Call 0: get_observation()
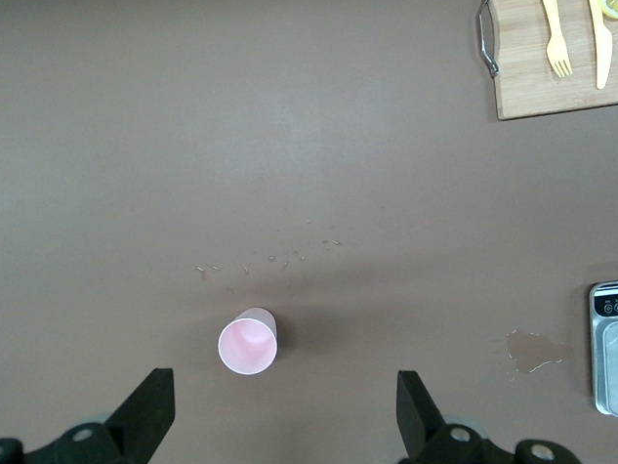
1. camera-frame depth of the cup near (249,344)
approximately 55.9 cm
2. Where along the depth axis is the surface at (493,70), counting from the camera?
approximately 52.5 cm
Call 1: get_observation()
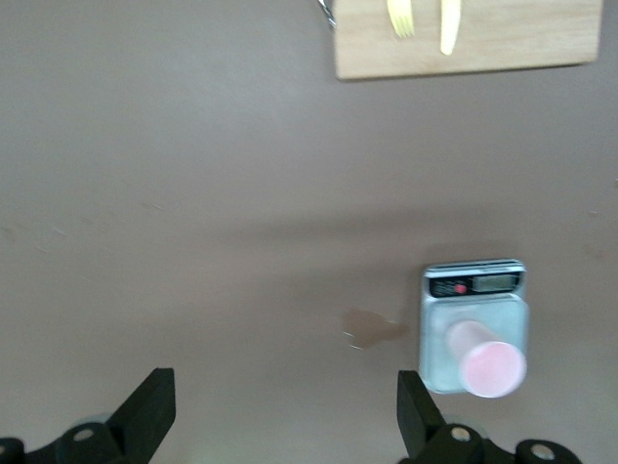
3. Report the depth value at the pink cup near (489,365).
approximately 44.8 cm
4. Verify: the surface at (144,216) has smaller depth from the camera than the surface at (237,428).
yes
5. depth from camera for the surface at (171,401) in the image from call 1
approximately 16.1 cm
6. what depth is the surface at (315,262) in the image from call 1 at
approximately 53.9 cm
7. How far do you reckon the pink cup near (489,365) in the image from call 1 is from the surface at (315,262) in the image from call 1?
approximately 25.5 cm
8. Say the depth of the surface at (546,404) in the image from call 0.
approximately 57.7 cm
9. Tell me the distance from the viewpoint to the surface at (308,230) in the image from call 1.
approximately 52.7 cm
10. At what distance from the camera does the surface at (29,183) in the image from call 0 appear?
approximately 55.1 cm
